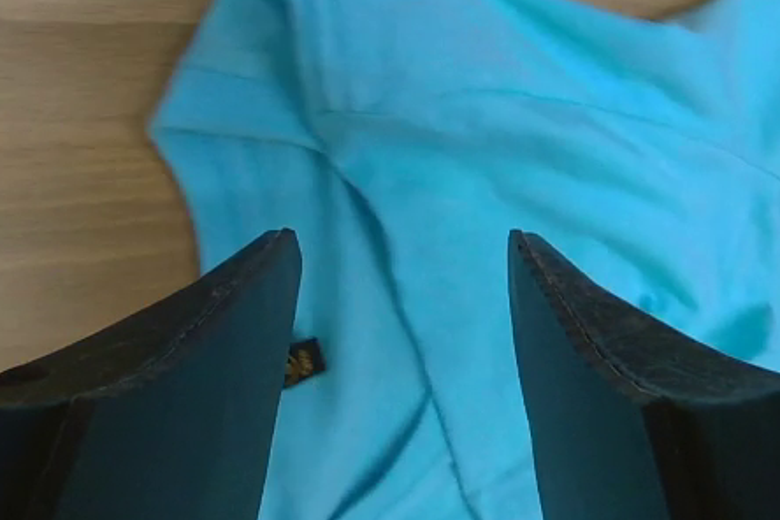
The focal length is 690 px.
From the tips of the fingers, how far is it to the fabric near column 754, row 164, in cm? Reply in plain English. The fabric near column 754, row 164 sits 20.0 cm from the gripper's fingertips.
